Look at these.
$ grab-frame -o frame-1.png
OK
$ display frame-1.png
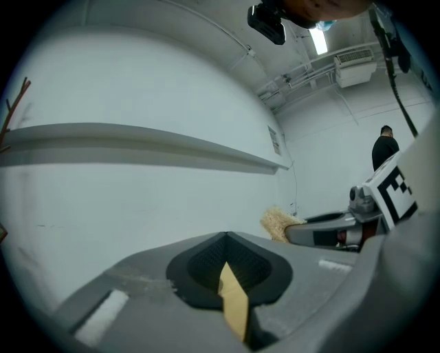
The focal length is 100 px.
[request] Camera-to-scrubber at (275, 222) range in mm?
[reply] 150 mm
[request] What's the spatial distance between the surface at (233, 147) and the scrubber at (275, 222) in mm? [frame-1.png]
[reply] 776 mm
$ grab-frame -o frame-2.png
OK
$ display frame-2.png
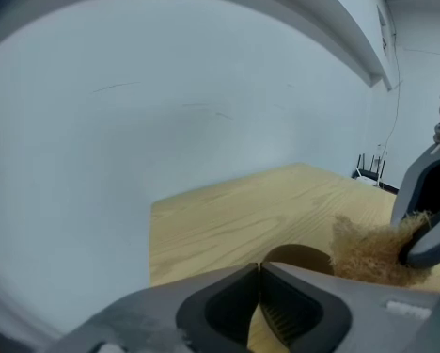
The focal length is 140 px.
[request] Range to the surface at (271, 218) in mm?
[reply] 256 mm
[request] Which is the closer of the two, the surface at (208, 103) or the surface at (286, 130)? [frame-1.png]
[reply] The surface at (208, 103)
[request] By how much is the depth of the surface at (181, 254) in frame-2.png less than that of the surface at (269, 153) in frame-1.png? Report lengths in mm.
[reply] 1110 mm
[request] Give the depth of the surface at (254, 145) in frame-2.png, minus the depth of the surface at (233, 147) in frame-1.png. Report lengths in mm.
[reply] -400 mm
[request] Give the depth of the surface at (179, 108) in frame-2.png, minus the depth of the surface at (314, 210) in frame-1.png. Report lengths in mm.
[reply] -1301 mm
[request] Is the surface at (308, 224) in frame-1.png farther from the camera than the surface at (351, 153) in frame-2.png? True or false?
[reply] False
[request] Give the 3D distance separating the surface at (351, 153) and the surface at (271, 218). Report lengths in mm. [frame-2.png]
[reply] 1048 mm
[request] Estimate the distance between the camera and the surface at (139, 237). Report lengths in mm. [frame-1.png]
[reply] 436 mm
